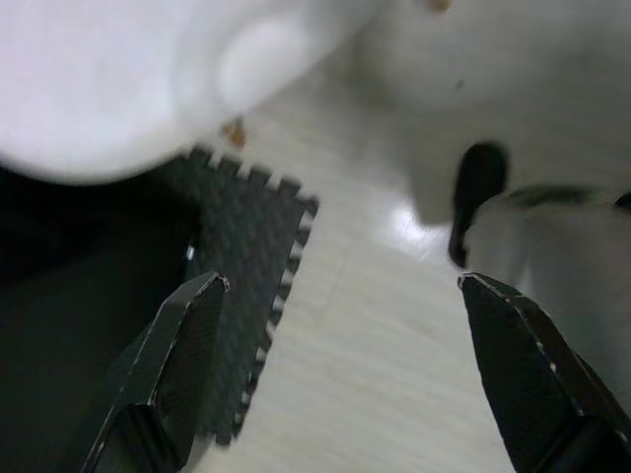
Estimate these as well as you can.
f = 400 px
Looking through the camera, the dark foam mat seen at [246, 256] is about 706 millimetres away.
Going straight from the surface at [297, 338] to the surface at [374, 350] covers 139 millimetres.
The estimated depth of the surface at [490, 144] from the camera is 585 millimetres.
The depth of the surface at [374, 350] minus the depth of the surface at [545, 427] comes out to 629 millimetres.
